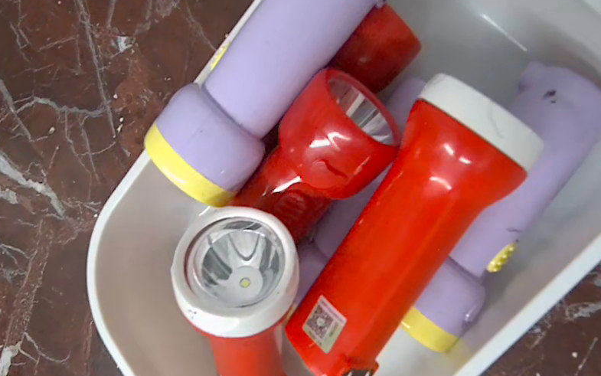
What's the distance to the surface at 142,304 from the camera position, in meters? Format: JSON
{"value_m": 0.276}
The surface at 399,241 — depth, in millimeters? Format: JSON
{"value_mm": 195}
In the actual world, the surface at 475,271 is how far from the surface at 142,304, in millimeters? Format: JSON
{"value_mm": 170}
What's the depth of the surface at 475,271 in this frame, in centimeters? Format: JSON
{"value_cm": 21.9}
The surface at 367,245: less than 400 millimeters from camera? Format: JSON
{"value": true}
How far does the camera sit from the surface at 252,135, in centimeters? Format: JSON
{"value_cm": 21.5}
